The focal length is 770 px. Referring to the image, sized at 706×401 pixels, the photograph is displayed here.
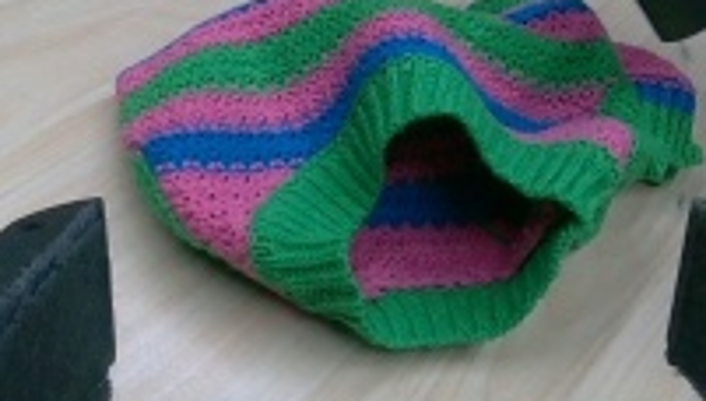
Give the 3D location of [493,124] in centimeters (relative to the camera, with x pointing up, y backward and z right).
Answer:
(2.0, -20.0, 3.6)

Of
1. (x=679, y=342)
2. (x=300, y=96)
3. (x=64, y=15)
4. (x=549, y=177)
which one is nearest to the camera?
(x=679, y=342)

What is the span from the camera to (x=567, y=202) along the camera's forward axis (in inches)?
7.67

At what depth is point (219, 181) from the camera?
7.60 inches

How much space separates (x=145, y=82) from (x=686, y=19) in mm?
146

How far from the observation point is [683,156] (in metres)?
0.267

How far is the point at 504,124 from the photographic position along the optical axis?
0.699ft

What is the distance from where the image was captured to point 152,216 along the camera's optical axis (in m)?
0.216

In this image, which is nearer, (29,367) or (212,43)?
(29,367)

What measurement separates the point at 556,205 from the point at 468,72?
0.143 feet

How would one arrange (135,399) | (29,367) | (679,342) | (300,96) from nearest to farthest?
(29,367) → (679,342) → (135,399) → (300,96)

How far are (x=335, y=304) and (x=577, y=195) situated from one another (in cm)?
6.7

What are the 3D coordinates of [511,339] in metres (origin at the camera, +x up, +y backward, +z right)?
(-0.038, -0.211, 0.043)

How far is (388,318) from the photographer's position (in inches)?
7.79

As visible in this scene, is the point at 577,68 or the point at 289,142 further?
the point at 577,68

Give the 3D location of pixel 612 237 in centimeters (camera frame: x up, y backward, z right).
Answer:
(-1.2, -25.0, 8.4)

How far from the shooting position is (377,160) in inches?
7.43

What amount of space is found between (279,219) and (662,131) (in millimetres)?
140

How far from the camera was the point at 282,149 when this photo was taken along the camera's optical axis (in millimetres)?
205

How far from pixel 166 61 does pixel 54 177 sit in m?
0.047

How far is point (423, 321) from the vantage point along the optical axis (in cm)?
19.9

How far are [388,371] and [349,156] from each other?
0.055m
